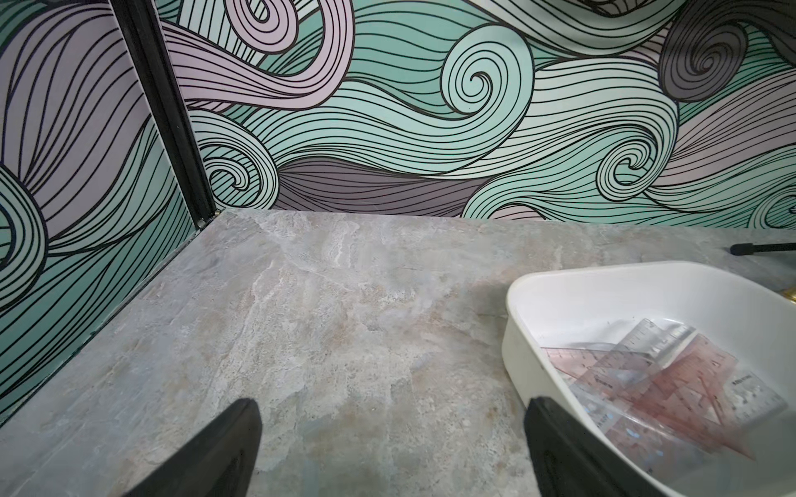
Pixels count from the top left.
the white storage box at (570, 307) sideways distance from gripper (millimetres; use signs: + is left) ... -165
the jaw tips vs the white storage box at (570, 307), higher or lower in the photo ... lower
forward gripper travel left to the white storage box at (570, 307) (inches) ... 5.8
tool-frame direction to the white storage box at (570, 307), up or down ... down
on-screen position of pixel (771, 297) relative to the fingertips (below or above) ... above
